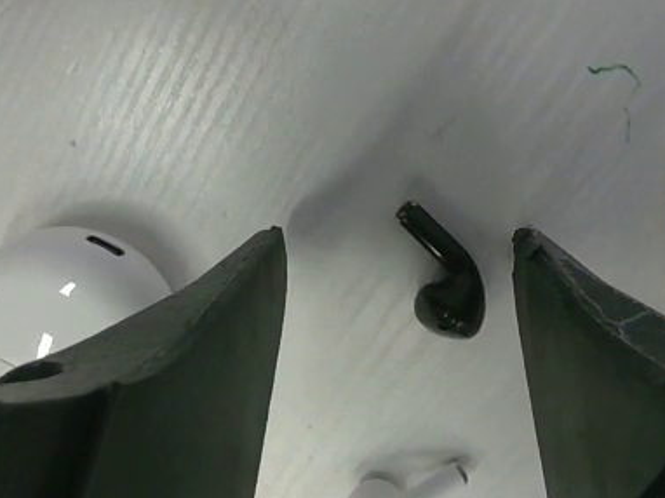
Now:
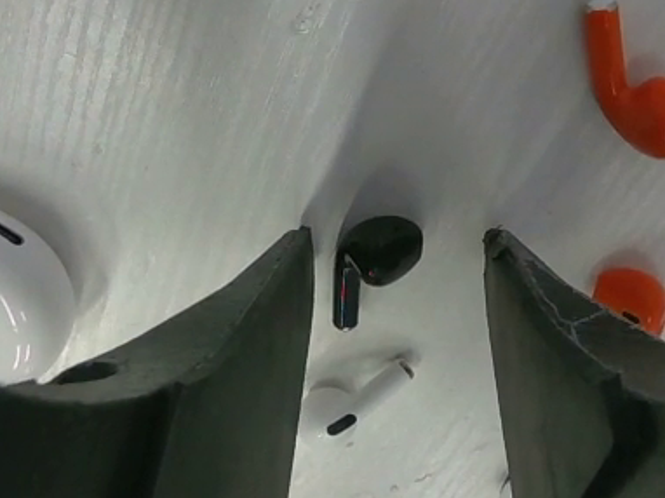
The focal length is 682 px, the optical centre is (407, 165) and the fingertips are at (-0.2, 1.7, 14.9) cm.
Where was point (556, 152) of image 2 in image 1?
[642, 286]
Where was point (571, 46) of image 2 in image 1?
out of view
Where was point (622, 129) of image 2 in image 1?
out of view
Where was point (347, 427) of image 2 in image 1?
out of view
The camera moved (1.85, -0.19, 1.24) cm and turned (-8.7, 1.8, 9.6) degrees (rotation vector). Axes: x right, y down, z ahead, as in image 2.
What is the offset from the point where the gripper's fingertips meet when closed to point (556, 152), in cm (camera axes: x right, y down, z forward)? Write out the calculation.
In image 1: (642, 286)
Lens distortion: small
Without the rotation = (642, 286) rotated by (8.7, -1.8, -9.6) degrees = (624, 143)
Parallax in x = 624 - 556 = 68 px
Pixels from centre = 624 - 407 = 217 px
Depth = (focal length * move right - pixels from centre * move ahead) / parallax = (682 * 1.85 - 217 * 1.24) / 68 = (1261.7 - 269.08) / 68 = 992.62 / 68 = 14.6 cm
Right of the camera = (x - centre x) * depth / focal length = (556 - 407) * 14.6 / 682 = 3.2 cm
Down from the camera = (y - centre y) * depth / focal length = (152 - 165) * 14.6 / 682 = -0.3 cm
From the fingertips = (right, down, depth) - fingertips = (3.2, -0.3, 14.6) - (-0.2, 1.7, 14.9) = (3.4, -2.0, -0.3) cm
Is that point where the fingertips would close? maybe
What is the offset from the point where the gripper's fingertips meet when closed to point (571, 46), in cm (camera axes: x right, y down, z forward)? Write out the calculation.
In image 1: out of view, so can't triangulate
Estimated depth ~ 13.1 cm
Right of the camera = (x - centre x) * depth / focal length = (571 - 407) * 13.1 / 682 = 3.2 cm
Down from the camera = (y - centre y) * depth / focal length = (46 - 165) * 13.1 / 682 = -2.3 cm
From the fingertips = (right, down, depth) - fingertips = (3.2, -2.3, 13.1) - (-0.2, 1.7, 14.9) = (3.4, -4.0, -1.8) cm
Is that point where the fingertips would close? no
